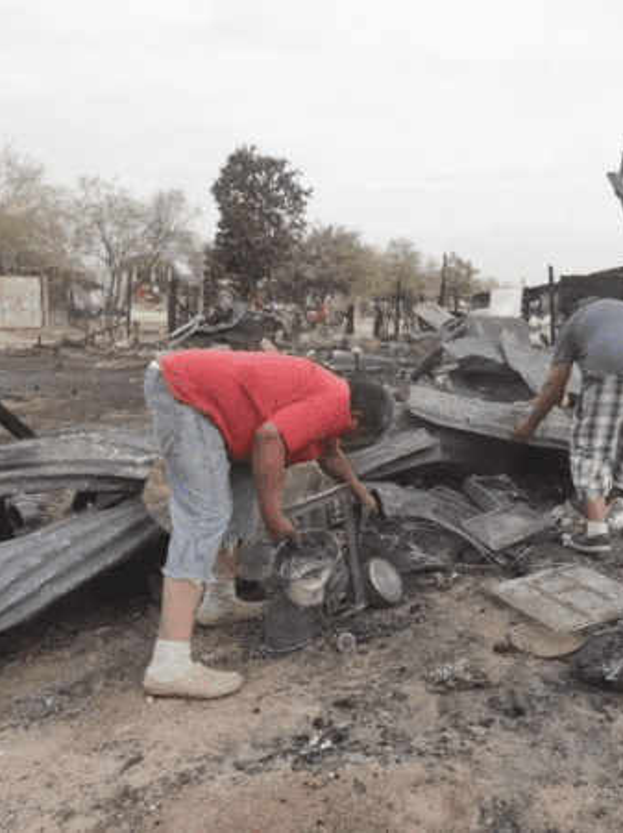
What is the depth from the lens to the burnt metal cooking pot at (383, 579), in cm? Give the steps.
Opposite edges: (381, 557), (381, 608)
Real size parallel to the image plane ≈ 23.7 cm
Size in the image = 608 - 557 = 51 px
Focal length ≈ 710 px
Depth = focal length · real size / size in the image = 710 · 23.7 / 51 = 329.9 cm
